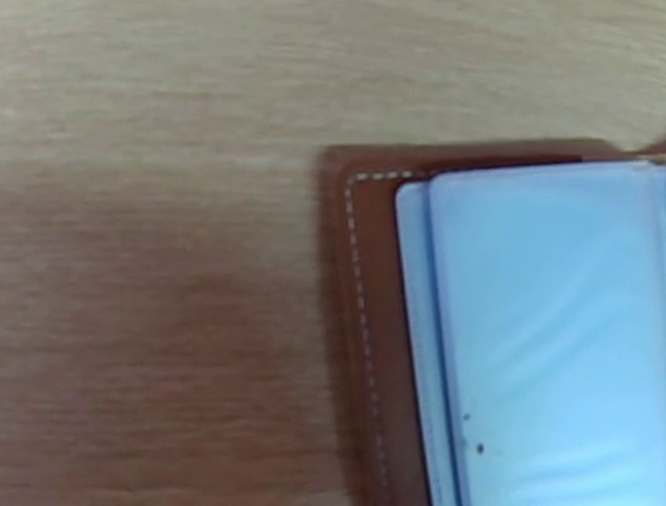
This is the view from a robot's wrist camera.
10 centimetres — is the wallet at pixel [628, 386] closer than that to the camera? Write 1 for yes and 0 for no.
0
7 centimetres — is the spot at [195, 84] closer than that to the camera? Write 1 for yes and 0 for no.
0
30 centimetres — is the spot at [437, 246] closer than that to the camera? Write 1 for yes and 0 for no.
1
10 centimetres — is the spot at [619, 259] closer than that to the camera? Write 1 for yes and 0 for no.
0
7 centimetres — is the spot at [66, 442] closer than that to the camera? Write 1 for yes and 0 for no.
0
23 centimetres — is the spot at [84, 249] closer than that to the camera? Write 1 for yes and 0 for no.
1
